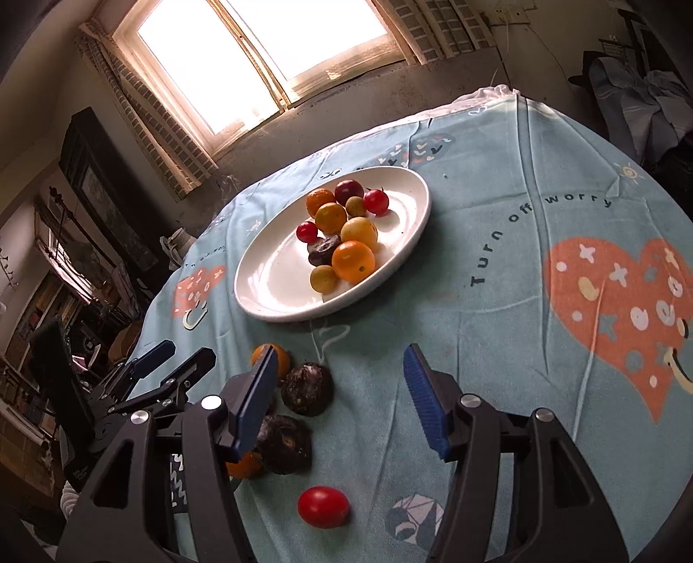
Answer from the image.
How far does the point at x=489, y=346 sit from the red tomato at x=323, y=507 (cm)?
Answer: Estimated: 14.1 cm.
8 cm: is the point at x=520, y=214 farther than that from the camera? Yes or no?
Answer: yes
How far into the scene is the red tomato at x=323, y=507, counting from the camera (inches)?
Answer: About 4.4 in from the camera.
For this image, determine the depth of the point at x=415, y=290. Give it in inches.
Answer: I'd estimate 8.4 in.
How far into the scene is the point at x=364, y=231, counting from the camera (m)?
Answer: That's 0.251 m.
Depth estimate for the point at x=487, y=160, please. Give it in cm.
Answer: Maybe 26.0 cm.
